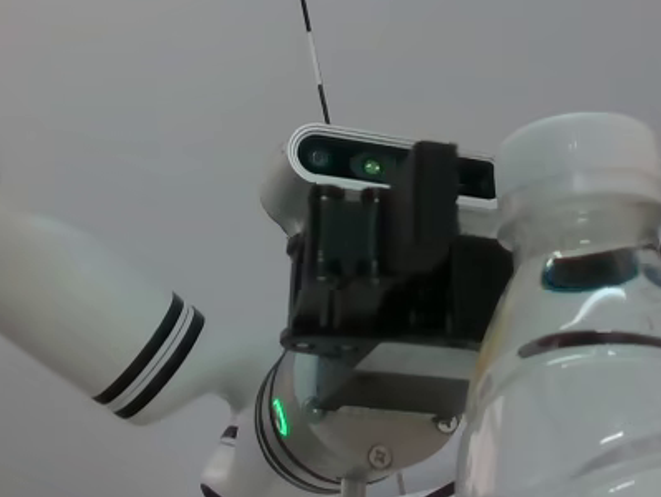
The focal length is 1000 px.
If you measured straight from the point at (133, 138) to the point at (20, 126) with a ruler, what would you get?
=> 86 mm
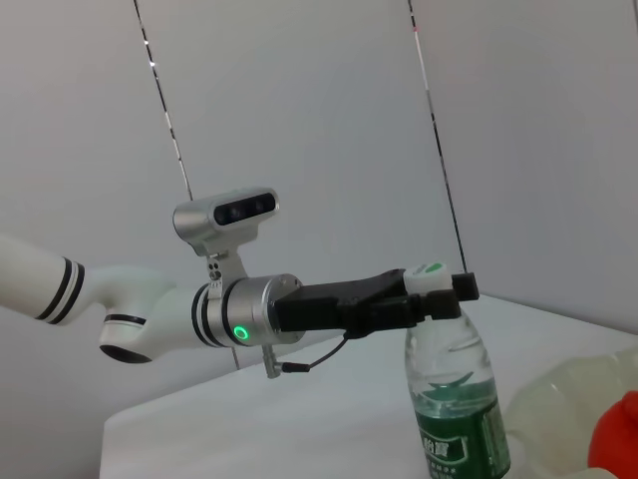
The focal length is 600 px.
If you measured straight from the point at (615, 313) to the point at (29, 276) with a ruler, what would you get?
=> 651 mm
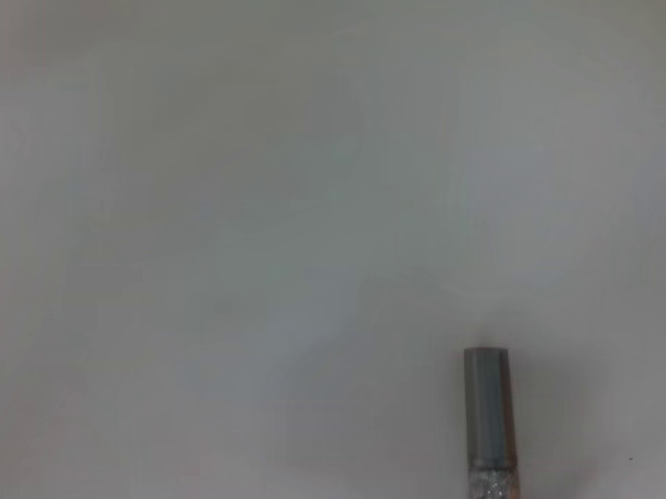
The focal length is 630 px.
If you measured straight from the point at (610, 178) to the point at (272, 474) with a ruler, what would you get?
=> 135 mm
